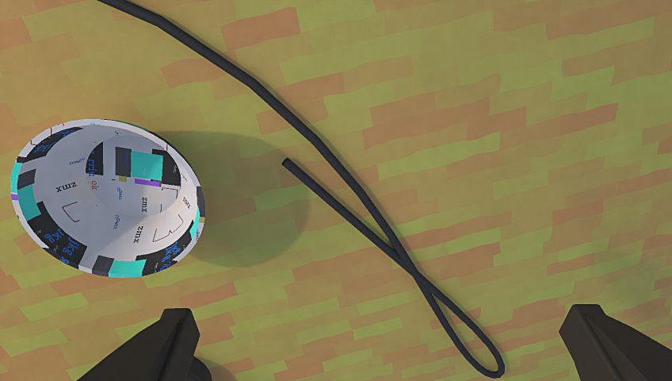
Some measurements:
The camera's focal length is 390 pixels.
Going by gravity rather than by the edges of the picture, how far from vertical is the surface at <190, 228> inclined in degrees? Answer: 20
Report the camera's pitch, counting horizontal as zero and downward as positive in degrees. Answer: 63
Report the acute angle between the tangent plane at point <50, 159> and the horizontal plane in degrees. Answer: 65
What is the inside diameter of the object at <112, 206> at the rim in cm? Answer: 10.0
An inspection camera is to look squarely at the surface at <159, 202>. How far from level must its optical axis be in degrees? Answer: 90
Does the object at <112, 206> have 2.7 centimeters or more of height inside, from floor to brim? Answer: yes
